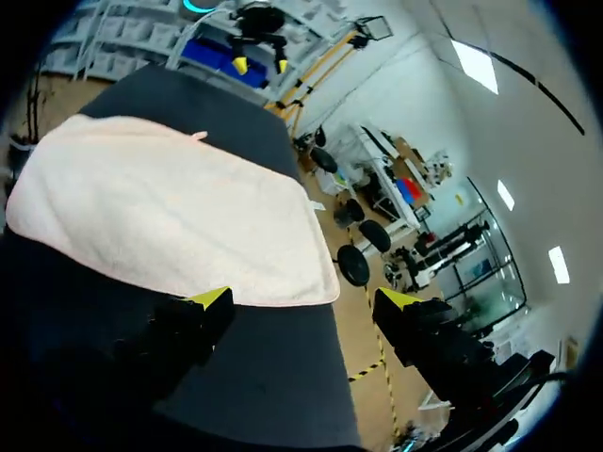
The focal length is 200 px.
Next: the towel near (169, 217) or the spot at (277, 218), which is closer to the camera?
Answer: the towel near (169, 217)
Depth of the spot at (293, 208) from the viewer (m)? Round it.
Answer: approx. 0.49 metres
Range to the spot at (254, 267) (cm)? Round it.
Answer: approx. 33 centimetres
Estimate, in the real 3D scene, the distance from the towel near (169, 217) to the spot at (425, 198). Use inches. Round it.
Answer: approx. 129 inches
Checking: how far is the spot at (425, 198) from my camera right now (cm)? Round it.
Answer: approx. 274 centimetres
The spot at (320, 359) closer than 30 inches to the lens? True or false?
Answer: true
